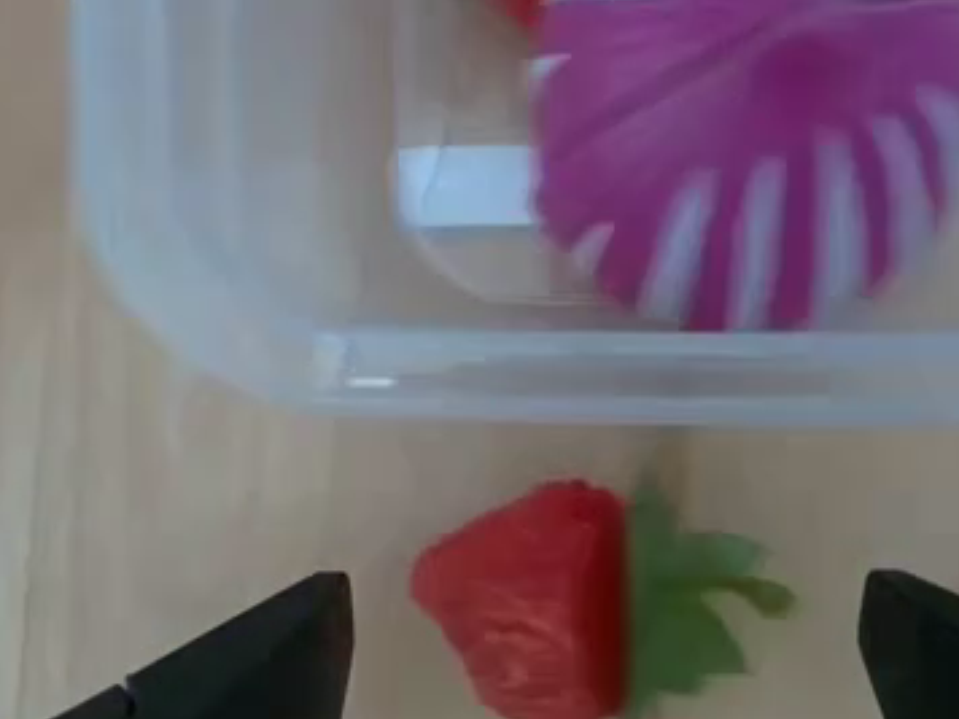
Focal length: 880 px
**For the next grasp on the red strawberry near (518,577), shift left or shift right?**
Pretty sure it's left.

